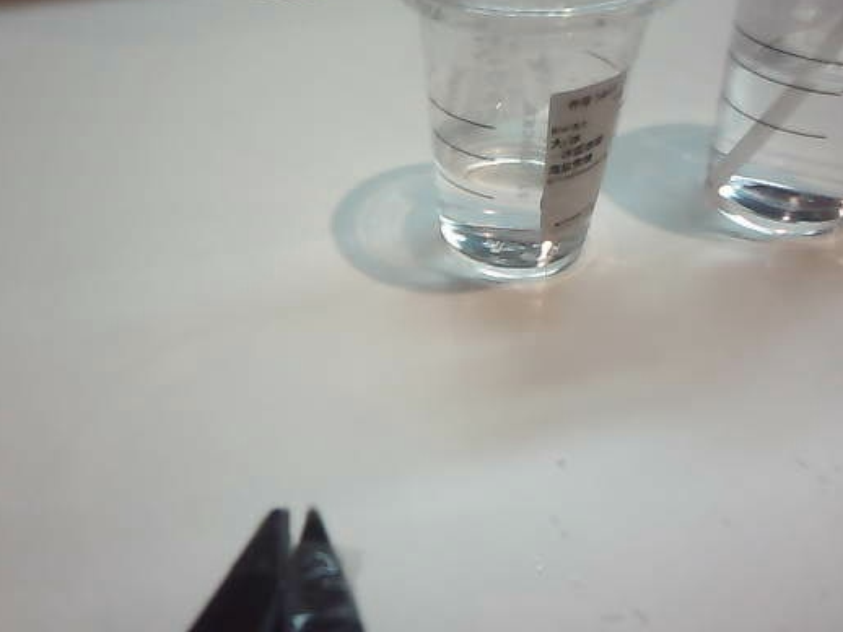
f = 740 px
distance gripper fingertips→the labelled cup, in centimeters? I'd put it at 19.1 centimetres.
